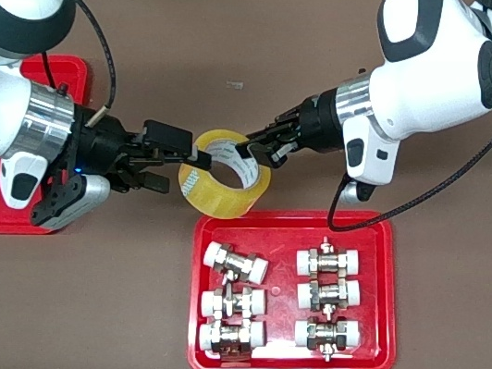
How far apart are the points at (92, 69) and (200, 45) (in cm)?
20.9
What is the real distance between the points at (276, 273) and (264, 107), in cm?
30.5
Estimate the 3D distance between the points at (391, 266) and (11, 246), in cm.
65.8
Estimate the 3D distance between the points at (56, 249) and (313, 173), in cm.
46.5
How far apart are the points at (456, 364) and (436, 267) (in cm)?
15.7
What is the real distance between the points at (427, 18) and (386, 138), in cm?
14.0
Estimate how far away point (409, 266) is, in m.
1.038
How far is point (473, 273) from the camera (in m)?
1.034
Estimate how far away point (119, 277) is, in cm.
103.1
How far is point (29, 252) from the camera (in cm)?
104.7
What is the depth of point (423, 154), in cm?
110.3
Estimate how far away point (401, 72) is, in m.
0.647
